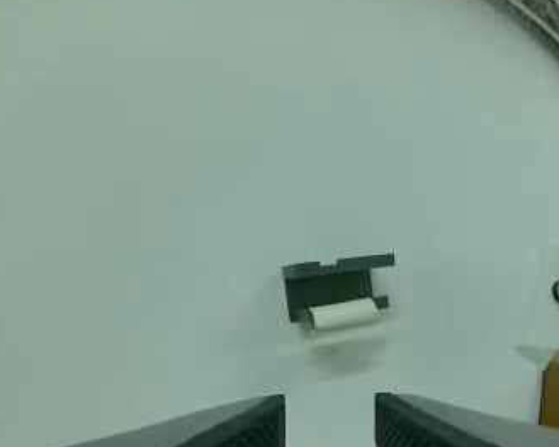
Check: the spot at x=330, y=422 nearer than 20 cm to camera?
No
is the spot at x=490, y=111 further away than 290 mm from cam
Yes
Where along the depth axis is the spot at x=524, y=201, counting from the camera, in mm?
652 mm
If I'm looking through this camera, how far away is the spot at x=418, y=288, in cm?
50.0 cm
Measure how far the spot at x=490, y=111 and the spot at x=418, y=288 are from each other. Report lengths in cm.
72.0 cm
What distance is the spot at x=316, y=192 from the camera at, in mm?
492 mm
